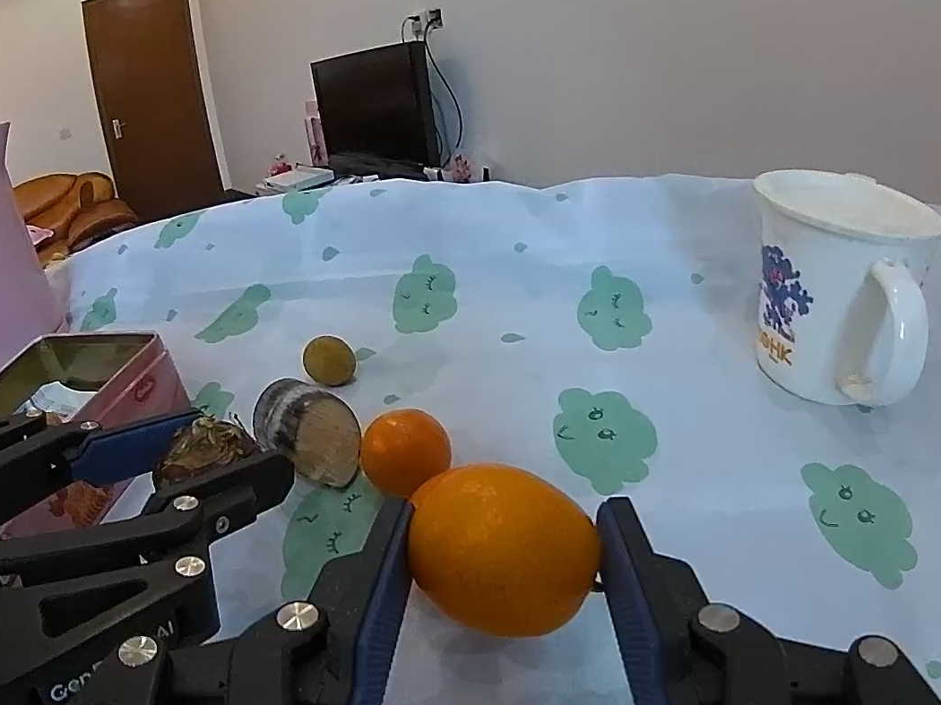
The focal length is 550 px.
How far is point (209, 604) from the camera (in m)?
0.10
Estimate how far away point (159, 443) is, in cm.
16.3
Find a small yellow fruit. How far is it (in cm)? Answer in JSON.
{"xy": [329, 361], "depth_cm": 28.1}
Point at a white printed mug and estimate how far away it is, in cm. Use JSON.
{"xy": [847, 247], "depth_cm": 19.0}
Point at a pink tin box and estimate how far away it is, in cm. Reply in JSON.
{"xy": [120, 377], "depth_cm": 22.9}
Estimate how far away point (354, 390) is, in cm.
28.4
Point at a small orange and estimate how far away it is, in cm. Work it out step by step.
Pixel: (404, 446)
Edge pixels: (367, 475), (439, 422)
Size in pixels = sqrt((439 - 367)^2 + (475 - 422)^2) = 89 px
Actual size: about 3.5 cm
Distance from the camera = focal length * actual size / size in pixels = 550 * 3.5 / 89 = 21.6 cm
